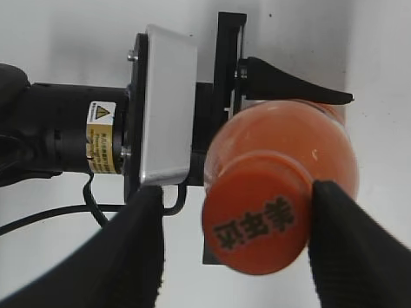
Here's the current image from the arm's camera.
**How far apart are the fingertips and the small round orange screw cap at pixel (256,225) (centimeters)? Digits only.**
1.3

